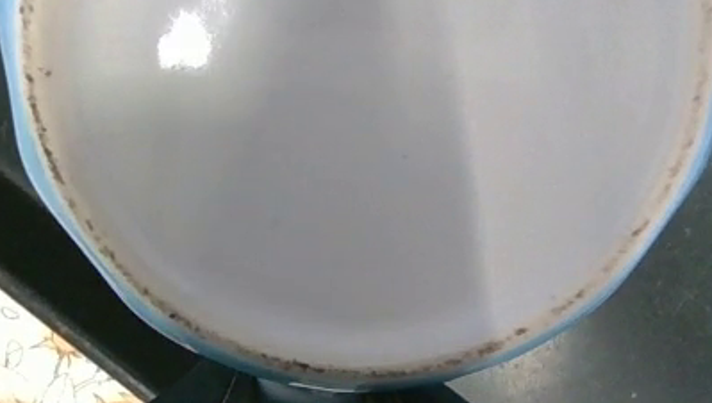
1. Tell me how far into the scene the spot at (505, 252) sits, measured from the camera.
A: 8.4 centimeters
B: 4.2 centimeters
A
2. what is distance of the spot at (479, 277) to the camera
A: 17.5 centimeters
B: 8.5 centimeters
C: 25.1 centimeters
D: 12.2 centimeters
B
3. Can you tell how far the spot at (34, 0) is from the camera?
A: 11.2 centimeters
B: 7.7 centimeters
B
4. How far apart, point to point, are the spot at (496, 31) and the spot at (34, 0)?
A: 4.6 centimeters
B: 1.6 centimeters
C: 2.7 centimeters
D: 0.9 centimeters
A
5. From this vantage point, how far off is the spot at (479, 65)?
A: 7.7 centimeters
B: 4.1 centimeters
C: 14.3 centimeters
D: 26.5 centimeters
A
6. How far does the spot at (314, 61) lie from the point of view of this shot?
A: 15.0 centimeters
B: 7.8 centimeters
B
